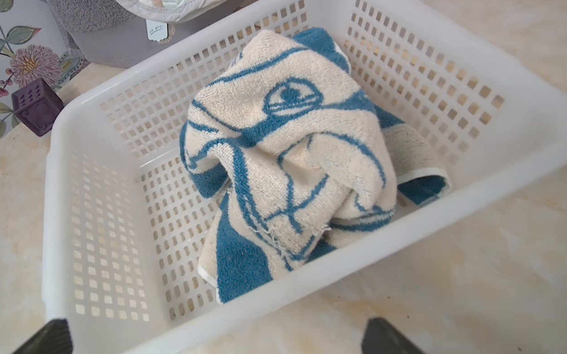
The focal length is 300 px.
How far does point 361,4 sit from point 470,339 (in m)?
0.279

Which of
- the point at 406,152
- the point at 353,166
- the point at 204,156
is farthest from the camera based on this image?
the point at 406,152

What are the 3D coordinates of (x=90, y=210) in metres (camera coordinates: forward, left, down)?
(0.247, 0.177, 0.029)

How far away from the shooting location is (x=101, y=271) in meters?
0.226

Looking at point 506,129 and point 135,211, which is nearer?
point 506,129

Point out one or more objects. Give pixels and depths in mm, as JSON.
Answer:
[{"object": "white lattice basket", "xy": [55, 247], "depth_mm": 198}]

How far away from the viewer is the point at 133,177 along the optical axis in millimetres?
338

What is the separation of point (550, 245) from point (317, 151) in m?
0.195

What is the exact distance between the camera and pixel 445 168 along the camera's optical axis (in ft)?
0.917

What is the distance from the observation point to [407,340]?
0.298ft

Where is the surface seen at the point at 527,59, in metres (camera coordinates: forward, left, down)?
(0.372, -0.241, -0.113)

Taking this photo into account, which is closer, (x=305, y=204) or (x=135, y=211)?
(x=305, y=204)

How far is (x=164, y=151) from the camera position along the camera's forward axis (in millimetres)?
356

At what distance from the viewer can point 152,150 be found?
34.8 centimetres

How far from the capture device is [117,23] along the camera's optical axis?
17.08 inches

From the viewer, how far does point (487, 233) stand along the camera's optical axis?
28.7cm

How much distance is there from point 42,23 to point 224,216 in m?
0.543

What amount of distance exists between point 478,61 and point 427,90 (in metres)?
0.051
